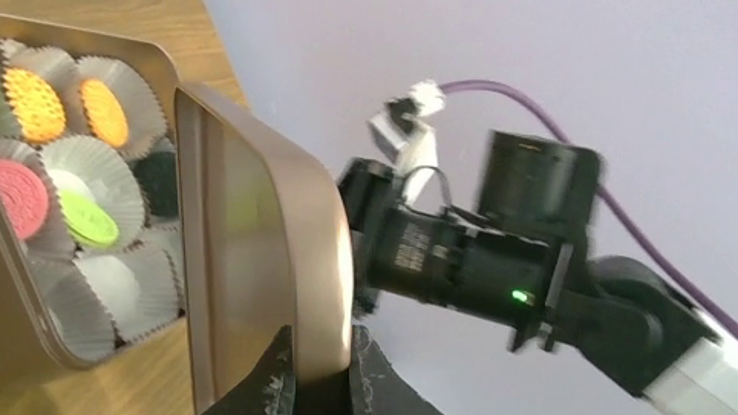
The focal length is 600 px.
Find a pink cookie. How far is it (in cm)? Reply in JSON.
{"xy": [20, 187], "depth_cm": 31.7}
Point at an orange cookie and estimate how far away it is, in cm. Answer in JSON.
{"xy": [37, 106], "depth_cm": 35.1}
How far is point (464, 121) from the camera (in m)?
0.636
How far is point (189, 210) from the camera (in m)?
0.267
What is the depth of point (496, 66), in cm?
60.9
